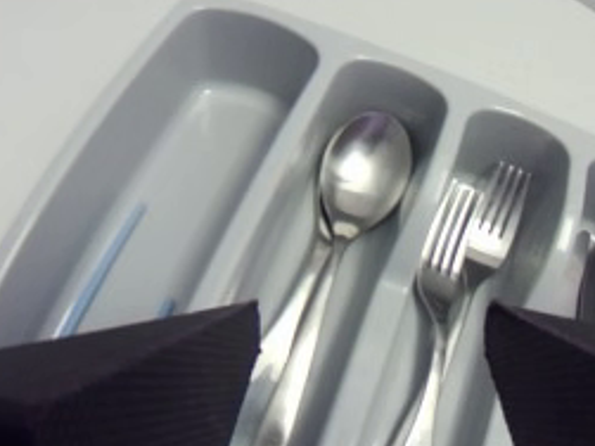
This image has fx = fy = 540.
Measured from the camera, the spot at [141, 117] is 0.26 metres away.
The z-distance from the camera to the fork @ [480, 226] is 0.26 metres.
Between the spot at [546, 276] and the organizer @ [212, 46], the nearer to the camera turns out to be the spot at [546, 276].
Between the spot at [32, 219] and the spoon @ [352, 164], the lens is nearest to the spot at [32, 219].
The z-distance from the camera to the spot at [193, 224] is 0.26 metres.
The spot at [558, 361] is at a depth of 0.08 metres.
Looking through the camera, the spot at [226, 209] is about 0.27 metres away.
